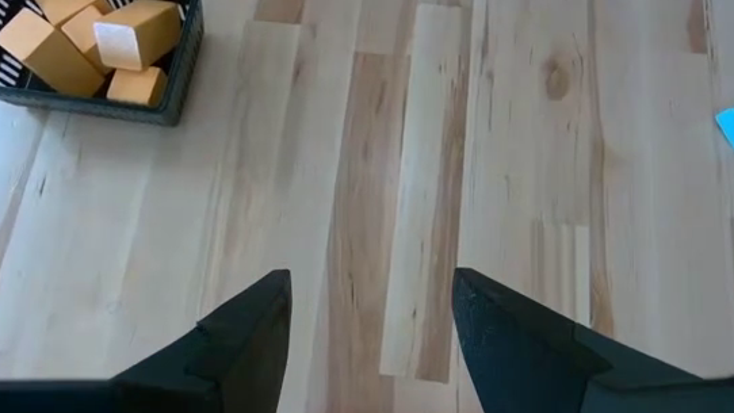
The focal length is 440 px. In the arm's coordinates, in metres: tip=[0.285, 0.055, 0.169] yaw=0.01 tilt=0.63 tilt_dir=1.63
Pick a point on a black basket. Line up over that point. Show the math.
Black basket: at (104, 106)
Where the gripper would land: (365, 323)
Offset right in the picture ~ -0.166 m
Offset up in the picture ~ 0.133 m
Picture right, in the arm's axes = (cos(yaw), sin(yaw)) = (cos(0.01), sin(0.01)) = (1.000, 0.010)
Picture up, in the arm's axes = (-sin(yaw), cos(yaw)) = (-0.010, 1.000)
Move = offset right * picture right + offset up * picture up = -0.166 * (1.000, 0.010) + 0.133 * (-0.010, 1.000) = (-0.167, 0.131) m
New position = tip + move = (0.285, 0.055) + (-0.167, 0.131) = (0.118, 0.186) m
Length of the move = sqrt((-0.167)**2 + 0.131**2) = 0.212 m
Lined up before moving (within 0.02 m)? 0.212 >= 0.02, so no
